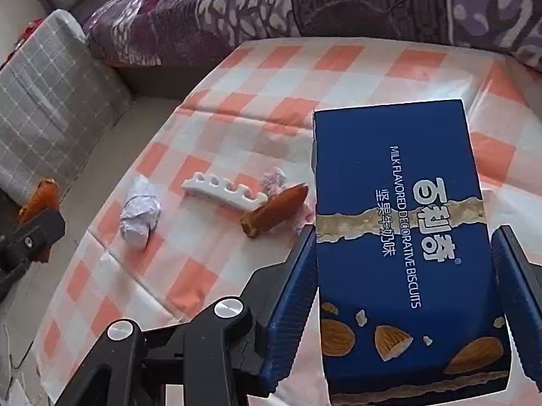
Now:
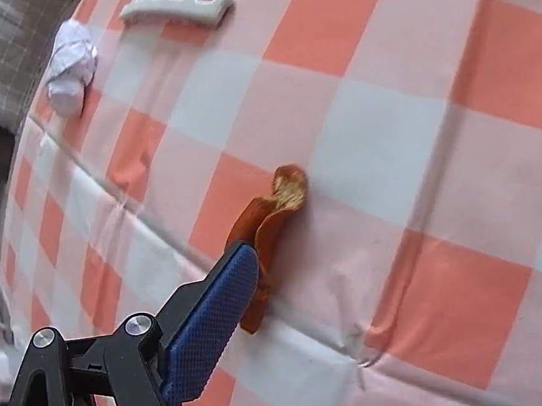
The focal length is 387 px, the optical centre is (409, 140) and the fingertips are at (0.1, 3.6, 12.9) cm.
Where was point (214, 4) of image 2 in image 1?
[256, 203]
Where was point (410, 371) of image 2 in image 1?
out of view
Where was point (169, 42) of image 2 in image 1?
[221, 219]
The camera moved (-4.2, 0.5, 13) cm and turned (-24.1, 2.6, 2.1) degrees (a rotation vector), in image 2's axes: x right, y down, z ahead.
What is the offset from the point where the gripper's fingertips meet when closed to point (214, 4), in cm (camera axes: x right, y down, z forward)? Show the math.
Match in image 1: (256, 203)
Lens distortion: too large to triangulate
Depth ≈ 21.5 cm
Right of the camera ≈ -12.6 cm
Down from the camera ≈ -8.8 cm
From the fingertips = (right, down, depth) - fingertips = (-12.6, -8.8, 21.5) - (0.1, 3.6, 12.9) = (-12.7, -12.4, 8.6) cm
Between the fingers? no
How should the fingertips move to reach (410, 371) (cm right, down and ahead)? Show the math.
Match in image 1: out of view, so can't triangulate
Depth ≈ 14.2 cm
Right of the camera ≈ 0.0 cm
Down from the camera ≈ 9.7 cm
From the fingertips = (right, down, depth) - fingertips = (0.0, 9.7, 14.2) - (0.1, 3.6, 12.9) = (-0.1, 6.1, 1.3) cm
Between the fingers? no
